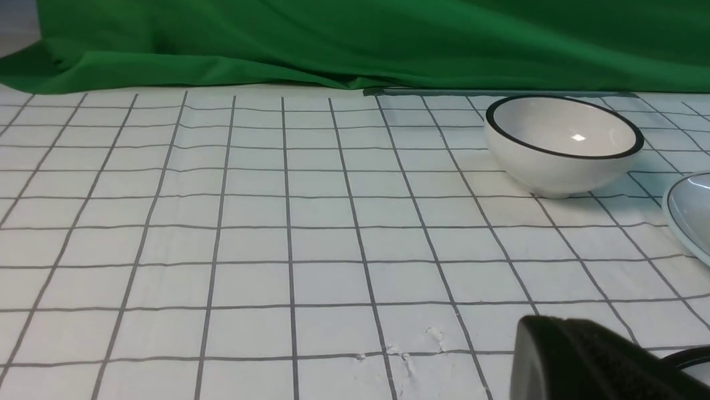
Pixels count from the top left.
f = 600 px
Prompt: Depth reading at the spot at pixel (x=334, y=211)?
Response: Roughly 43.9 centimeters

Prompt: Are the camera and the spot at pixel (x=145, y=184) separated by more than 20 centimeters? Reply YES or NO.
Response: YES

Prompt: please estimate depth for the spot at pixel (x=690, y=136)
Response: Roughly 59.5 centimeters

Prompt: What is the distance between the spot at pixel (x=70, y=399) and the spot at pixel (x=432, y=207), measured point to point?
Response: Roughly 27.1 centimeters

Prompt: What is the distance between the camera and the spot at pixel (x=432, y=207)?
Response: Roughly 45.3 centimeters

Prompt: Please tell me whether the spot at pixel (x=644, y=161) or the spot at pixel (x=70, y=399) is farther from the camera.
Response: The spot at pixel (x=644, y=161)

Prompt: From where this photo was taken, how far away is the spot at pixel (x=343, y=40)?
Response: Roughly 62.4 centimeters

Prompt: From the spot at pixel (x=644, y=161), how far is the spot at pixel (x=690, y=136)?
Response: Roughly 9.0 centimeters

